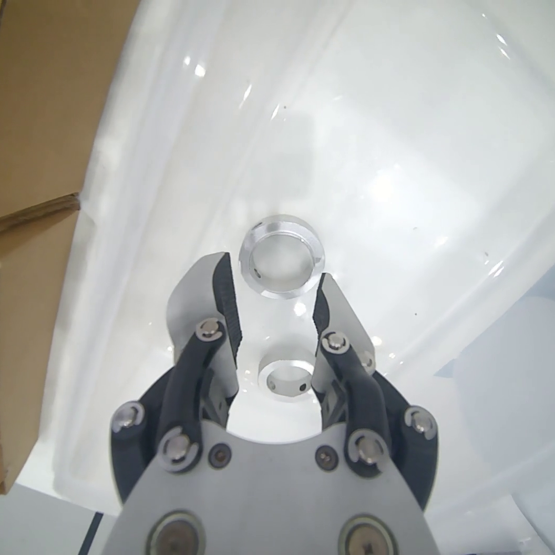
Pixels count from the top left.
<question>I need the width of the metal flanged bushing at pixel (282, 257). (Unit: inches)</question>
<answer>2.0</answer>
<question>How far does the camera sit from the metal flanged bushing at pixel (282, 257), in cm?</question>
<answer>15.4</answer>
